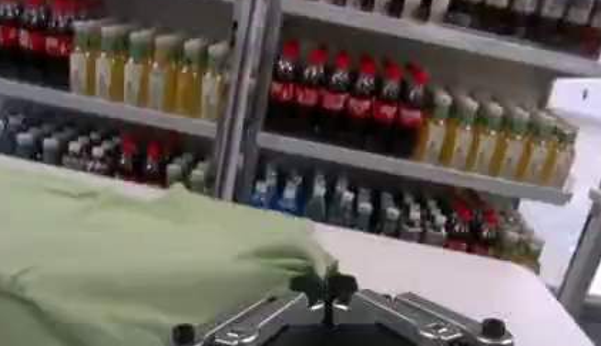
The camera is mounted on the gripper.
Depth check: is point <590, 96> in front of point <30, 0> from the camera's point of view? True or false?
False.
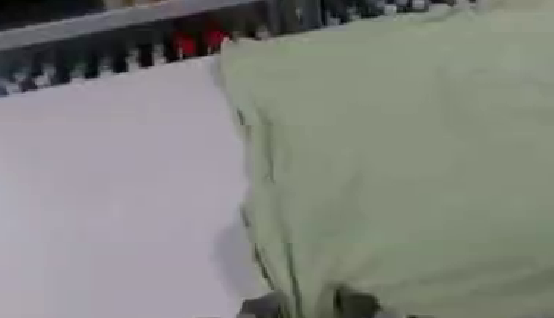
Depth check: is point <202, 210> in front of point <54, 144> from the camera's point of view? True or false?
True.
